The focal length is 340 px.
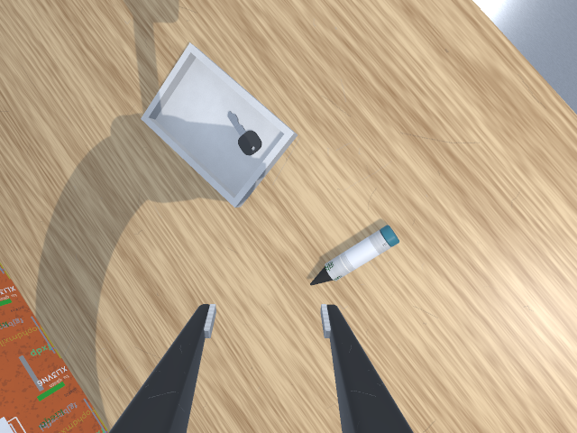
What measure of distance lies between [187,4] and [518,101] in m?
0.32

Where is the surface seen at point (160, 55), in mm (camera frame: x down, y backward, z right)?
(-169, -361, -134)

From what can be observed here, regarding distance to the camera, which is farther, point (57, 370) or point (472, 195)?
point (57, 370)

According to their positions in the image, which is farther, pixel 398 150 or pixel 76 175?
pixel 76 175

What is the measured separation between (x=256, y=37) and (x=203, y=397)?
1.256ft

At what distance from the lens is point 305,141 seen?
0.33 m

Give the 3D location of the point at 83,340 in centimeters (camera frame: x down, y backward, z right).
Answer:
(15.3, -42.4, -25.3)

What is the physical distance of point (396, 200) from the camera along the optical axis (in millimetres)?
309

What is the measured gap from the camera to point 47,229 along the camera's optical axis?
0.42 m

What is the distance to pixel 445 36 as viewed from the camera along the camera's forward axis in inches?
11.28

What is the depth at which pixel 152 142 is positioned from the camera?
0.37 m

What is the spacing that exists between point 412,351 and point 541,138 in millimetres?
210

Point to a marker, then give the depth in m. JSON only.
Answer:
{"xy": [357, 255], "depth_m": 0.304}

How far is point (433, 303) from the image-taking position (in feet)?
1.01

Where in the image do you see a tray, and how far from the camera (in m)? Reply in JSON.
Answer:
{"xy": [209, 129], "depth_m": 0.350}

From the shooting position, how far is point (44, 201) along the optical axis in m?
0.42

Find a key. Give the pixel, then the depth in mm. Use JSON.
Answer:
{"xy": [245, 137], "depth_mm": 336}

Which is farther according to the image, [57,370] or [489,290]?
[57,370]

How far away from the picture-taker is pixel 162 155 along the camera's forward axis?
0.37 meters

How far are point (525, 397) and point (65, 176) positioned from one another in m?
0.52
